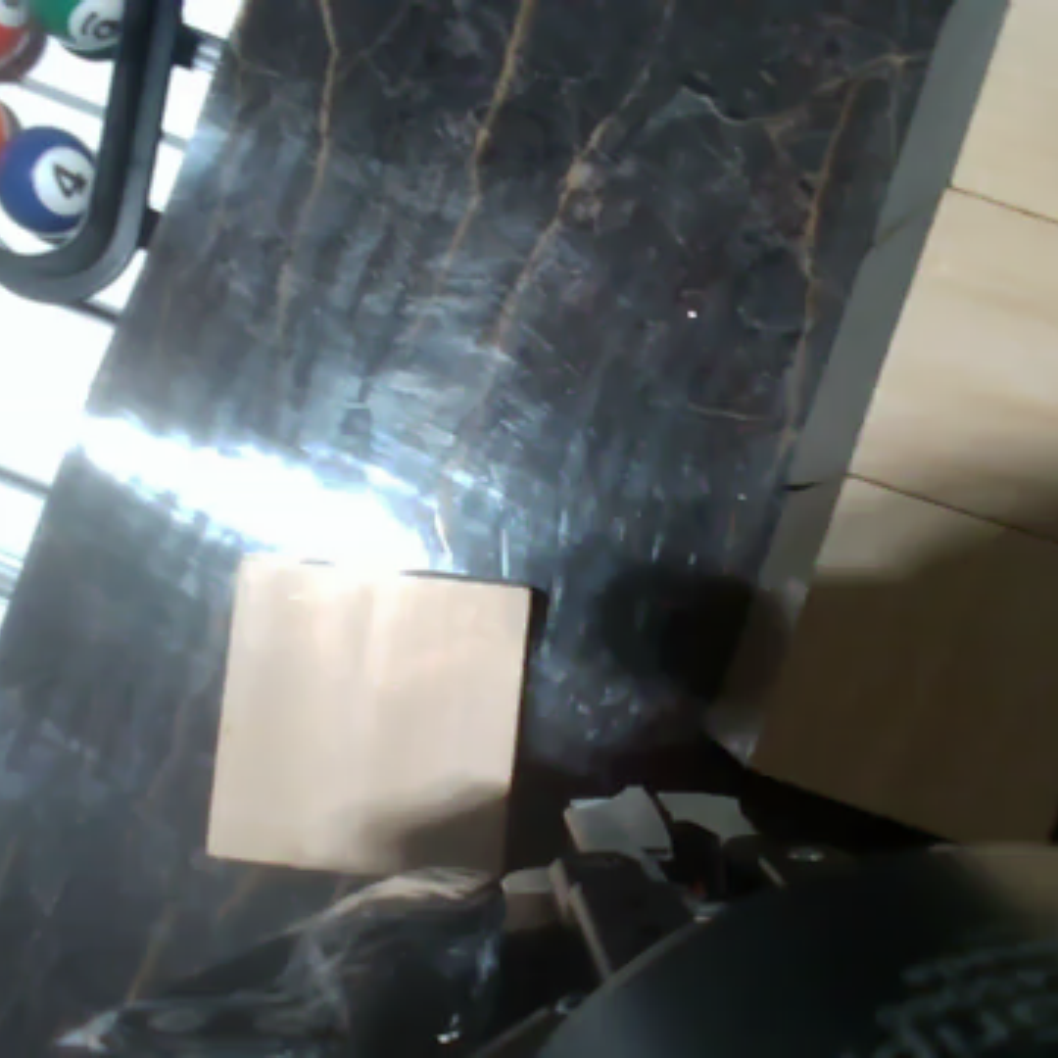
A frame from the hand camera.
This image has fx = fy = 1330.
(1) I'm curious how wide the block at <377, 656> is.
Solution: 5.8 cm.
(2) the depth at the block at <377, 656>?
Solution: 26.1 cm.
